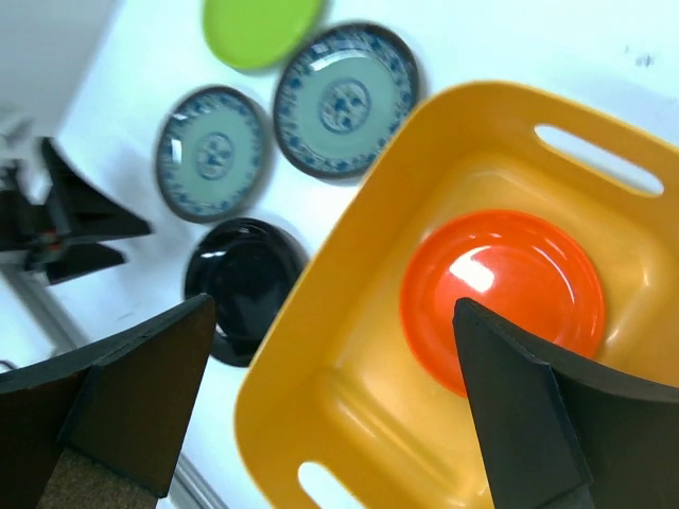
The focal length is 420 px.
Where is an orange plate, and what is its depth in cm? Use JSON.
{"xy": [504, 297], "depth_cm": 32.6}
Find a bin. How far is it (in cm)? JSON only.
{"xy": [317, 276], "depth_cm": 29.1}
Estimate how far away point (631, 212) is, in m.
0.278
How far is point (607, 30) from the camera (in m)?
0.319
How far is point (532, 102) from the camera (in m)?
0.241
